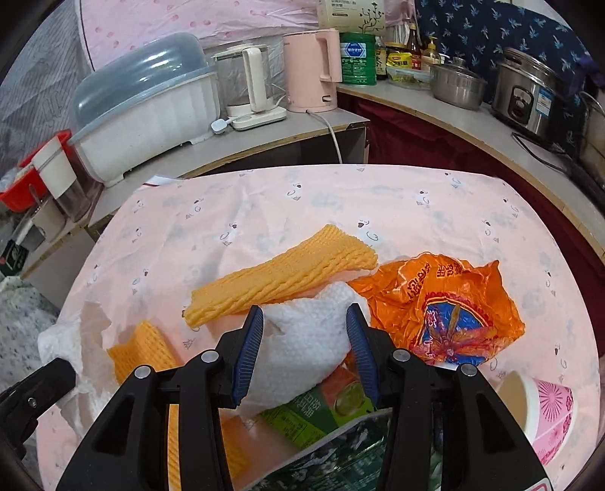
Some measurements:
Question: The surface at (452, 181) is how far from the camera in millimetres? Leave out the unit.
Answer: 256

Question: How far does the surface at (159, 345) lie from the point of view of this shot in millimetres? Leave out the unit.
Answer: 139

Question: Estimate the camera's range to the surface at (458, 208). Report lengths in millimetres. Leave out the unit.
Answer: 222

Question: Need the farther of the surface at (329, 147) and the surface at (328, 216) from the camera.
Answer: surface at (329, 147)

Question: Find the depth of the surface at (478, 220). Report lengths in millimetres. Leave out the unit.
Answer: 207

